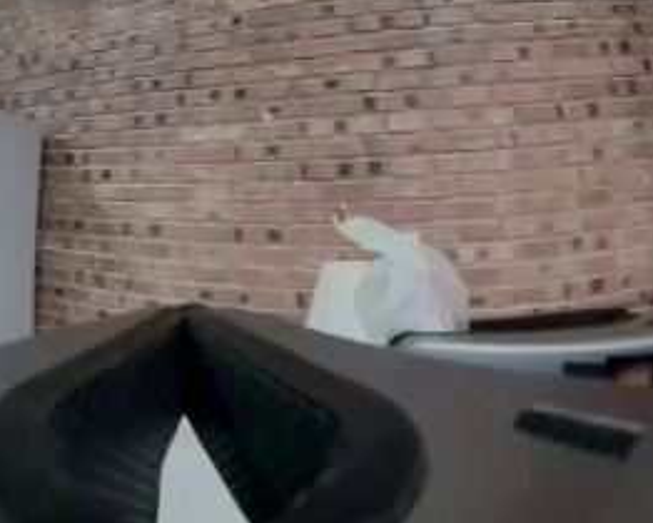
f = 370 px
(1) What depth does the camera see point (325, 315) at?
(A) 31.9 inches
(B) 15.8 inches
(C) 64.5 inches
(D) 7.8 inches
Solution: (A) 31.9 inches
(2) How far into the scene is point (250, 11), counting from the camera?
(A) 9.1 inches
(B) 23.3 inches
(C) 14.5 inches
(D) 37.5 inches
Solution: (D) 37.5 inches
(3) From where this photo was taken, how far away is point (449, 245)?
(A) 84.4 inches
(B) 41.7 inches
Solution: (B) 41.7 inches
(4) What's the distance to point (8, 200) from the camera position?
(A) 33.1 inches
(B) 65.6 inches
Solution: (A) 33.1 inches
